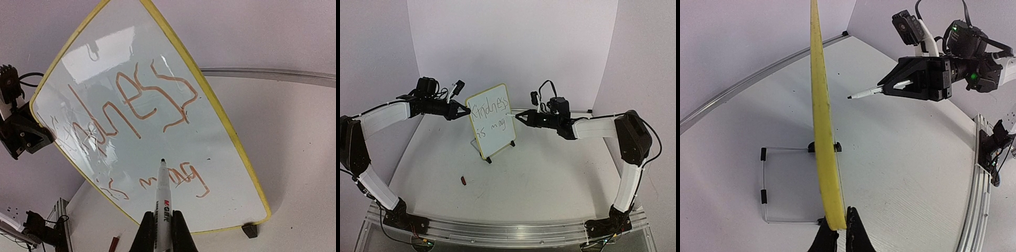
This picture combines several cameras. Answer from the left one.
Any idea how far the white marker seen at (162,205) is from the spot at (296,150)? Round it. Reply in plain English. My estimate is 26 cm.
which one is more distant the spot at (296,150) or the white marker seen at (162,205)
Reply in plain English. I think the spot at (296,150).
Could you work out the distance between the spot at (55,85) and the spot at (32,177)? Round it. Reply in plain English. Roughly 61 cm in a straight line.
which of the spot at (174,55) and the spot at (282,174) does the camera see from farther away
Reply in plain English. My answer is the spot at (282,174).
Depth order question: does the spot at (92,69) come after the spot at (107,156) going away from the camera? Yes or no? no
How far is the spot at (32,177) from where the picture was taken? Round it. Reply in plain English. 56 cm from the camera.
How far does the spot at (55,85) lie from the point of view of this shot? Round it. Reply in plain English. Approximately 17 cm.
